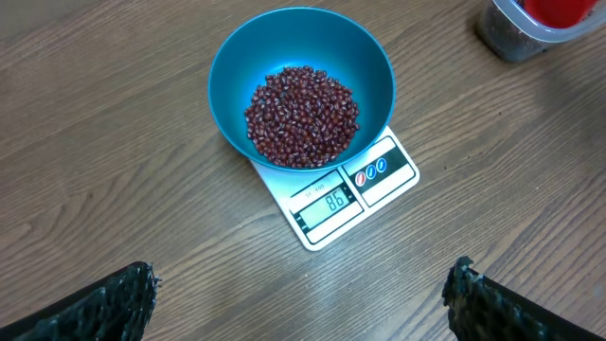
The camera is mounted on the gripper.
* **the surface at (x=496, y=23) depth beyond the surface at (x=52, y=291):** 2 inches
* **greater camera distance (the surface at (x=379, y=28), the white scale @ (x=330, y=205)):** The surface at (x=379, y=28)
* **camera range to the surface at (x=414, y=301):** 13 inches
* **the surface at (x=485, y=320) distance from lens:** 3 inches
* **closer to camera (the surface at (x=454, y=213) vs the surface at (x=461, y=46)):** The surface at (x=454, y=213)
